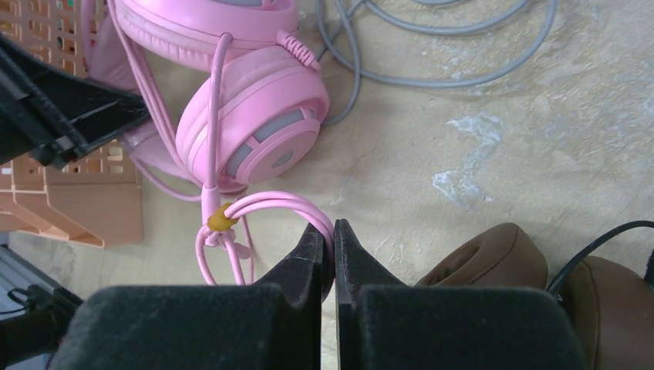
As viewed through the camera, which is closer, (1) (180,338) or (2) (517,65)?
(1) (180,338)

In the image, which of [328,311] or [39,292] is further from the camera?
[39,292]

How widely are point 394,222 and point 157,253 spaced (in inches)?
11.18

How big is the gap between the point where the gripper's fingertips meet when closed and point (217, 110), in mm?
91

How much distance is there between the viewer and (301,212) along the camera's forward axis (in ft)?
0.423

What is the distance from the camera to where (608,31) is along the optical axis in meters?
0.171

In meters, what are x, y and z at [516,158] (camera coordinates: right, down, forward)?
(0.107, -0.019, 0.194)

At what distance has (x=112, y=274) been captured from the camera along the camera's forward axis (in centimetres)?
42.8

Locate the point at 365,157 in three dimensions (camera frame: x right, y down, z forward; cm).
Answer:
(2.3, -2.4, 24.3)

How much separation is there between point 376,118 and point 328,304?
6.56 inches

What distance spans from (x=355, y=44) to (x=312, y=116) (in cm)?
7.2

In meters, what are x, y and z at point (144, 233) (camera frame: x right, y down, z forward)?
(-0.220, 0.051, 0.388)

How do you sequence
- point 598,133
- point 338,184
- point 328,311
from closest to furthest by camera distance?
1. point 328,311
2. point 598,133
3. point 338,184

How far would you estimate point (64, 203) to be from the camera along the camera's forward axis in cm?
32.0

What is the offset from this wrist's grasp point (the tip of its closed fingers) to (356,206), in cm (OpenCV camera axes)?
(1.9, -0.4, 9.8)

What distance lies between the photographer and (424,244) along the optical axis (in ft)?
0.733

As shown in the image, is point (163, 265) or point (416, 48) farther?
point (163, 265)

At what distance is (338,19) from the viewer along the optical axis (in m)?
0.250

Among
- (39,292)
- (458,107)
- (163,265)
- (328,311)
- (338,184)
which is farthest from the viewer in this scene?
(39,292)

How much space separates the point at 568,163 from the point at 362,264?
0.154 metres

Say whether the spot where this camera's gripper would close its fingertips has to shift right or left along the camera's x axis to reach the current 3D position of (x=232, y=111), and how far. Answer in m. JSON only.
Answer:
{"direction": "left", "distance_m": 0.054}

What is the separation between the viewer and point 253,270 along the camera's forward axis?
30.2cm

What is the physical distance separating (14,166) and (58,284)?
0.826 ft

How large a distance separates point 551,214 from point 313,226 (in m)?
0.142

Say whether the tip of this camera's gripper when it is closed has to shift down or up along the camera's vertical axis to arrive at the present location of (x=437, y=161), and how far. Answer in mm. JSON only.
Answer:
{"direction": "up", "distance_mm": 34}

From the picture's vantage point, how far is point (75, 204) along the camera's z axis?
32.8cm

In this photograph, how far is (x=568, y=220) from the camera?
7.18 inches
